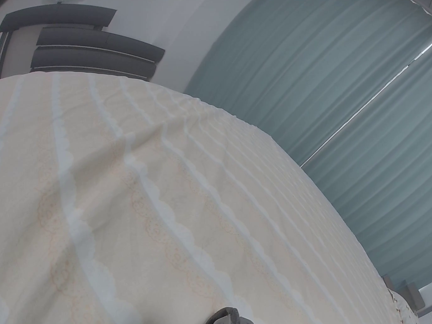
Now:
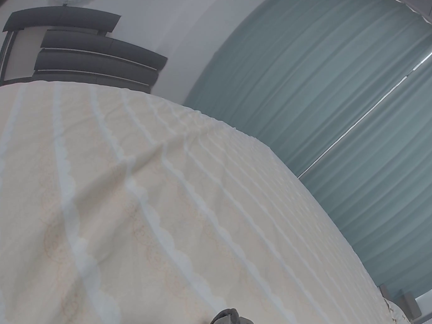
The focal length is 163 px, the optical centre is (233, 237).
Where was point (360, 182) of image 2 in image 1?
[362, 171]
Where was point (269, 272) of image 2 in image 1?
[275, 251]
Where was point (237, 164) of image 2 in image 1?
[238, 148]
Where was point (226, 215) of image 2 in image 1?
[228, 194]
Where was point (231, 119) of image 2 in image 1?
[231, 109]
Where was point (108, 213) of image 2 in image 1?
[106, 185]
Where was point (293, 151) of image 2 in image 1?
[294, 140]
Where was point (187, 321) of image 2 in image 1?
[188, 296]
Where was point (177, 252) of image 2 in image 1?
[177, 225]
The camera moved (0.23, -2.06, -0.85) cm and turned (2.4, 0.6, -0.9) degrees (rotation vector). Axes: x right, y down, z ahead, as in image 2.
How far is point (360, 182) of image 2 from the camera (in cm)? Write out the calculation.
In image 1: (362, 171)
Lens distortion: too large to triangulate
Depth by eye ≈ 108.8 cm
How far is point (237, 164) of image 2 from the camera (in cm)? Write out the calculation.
In image 1: (238, 148)
Lens distortion: too large to triangulate
Depth by eye ≈ 40.9 cm
